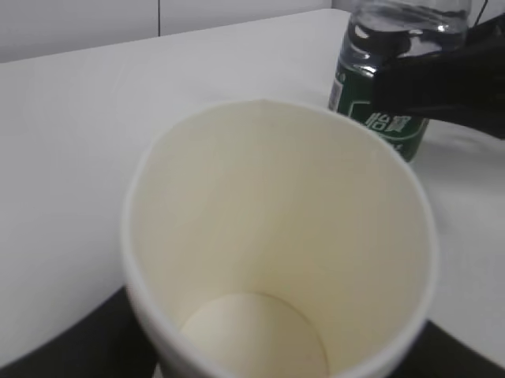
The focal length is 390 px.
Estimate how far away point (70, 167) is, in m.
0.230
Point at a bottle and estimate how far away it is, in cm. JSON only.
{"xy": [387, 29], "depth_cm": 22.2}
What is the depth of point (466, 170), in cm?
29.5
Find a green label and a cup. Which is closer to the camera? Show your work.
Green label: pixel (351, 90), depth ≈ 24.0 cm
Cup: pixel (279, 238), depth ≈ 14.2 cm
Depths: 14.2 < 24.0
Closer: cup
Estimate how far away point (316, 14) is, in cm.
61.8
